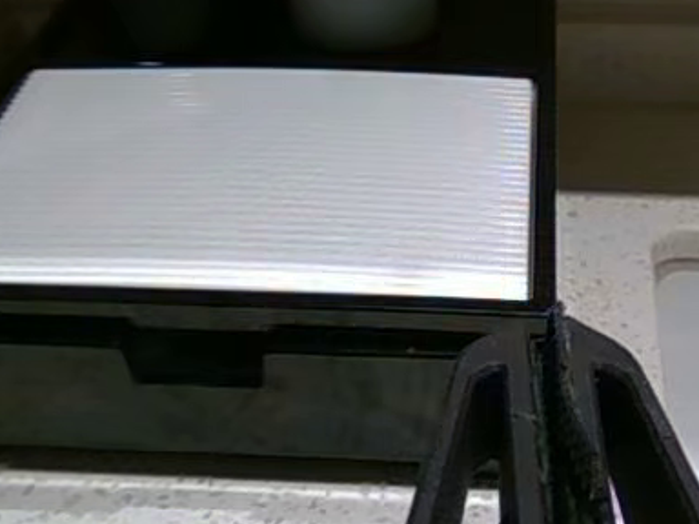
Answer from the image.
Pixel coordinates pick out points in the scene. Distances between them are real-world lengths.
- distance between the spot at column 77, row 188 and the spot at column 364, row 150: 10 cm
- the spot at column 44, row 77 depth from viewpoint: 48 cm
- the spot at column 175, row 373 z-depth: 36 cm
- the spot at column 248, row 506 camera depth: 37 cm
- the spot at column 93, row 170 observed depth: 42 cm
